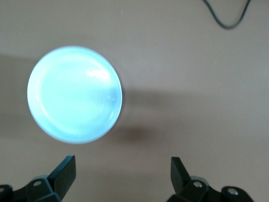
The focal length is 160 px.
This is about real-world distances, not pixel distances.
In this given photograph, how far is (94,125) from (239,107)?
0.302 meters

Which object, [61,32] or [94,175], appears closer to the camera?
[61,32]

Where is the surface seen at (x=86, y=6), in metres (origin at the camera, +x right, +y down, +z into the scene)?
(-0.094, -0.183, 0.311)

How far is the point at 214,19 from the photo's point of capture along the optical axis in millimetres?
312

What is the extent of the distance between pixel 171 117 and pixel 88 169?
213 mm

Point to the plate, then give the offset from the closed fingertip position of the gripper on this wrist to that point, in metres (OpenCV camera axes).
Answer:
[75,95], offset (-0.113, -0.073, 0.169)

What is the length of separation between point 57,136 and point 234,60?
1.285 feet

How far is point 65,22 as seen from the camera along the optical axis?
315mm

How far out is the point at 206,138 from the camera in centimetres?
34.3

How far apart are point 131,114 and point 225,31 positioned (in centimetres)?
24.8

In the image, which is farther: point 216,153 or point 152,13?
point 216,153

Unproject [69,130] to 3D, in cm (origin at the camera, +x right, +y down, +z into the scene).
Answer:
(-13.9, 6.0, 34.0)

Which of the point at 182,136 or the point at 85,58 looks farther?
the point at 182,136

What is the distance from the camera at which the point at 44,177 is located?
118 millimetres

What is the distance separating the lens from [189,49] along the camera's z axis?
32.0cm

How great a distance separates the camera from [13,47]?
32.2 centimetres

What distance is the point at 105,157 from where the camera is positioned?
35.0 cm

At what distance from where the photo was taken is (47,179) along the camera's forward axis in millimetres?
113
